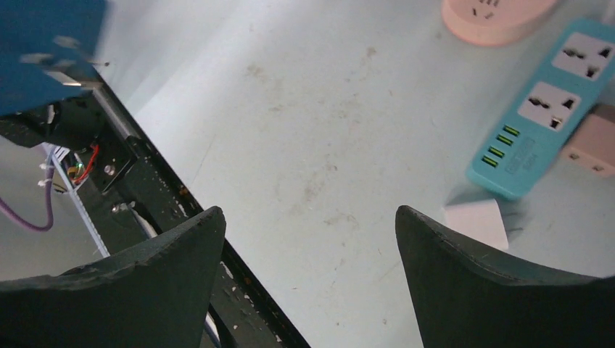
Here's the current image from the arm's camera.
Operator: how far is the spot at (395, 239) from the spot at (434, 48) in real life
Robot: The distance from the spot at (434, 48) to the spot at (395, 239) is 20.2 cm.
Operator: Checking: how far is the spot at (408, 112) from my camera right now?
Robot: Relative to the camera, the spot at (408, 112) sits at a depth of 32.0 cm.
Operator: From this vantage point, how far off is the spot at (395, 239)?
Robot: The depth of the spot at (395, 239) is 29.9 cm.
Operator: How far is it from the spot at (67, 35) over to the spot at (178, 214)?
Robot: A string stretched from the spot at (67, 35) to the spot at (178, 214) would measure 27.8 cm.
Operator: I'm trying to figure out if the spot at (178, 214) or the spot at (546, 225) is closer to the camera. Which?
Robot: Between the spot at (178, 214) and the spot at (546, 225), the one that comes first in depth is the spot at (546, 225).
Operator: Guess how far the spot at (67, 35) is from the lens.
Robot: From where the picture was taken, the spot at (67, 35) is about 13.7 cm away.
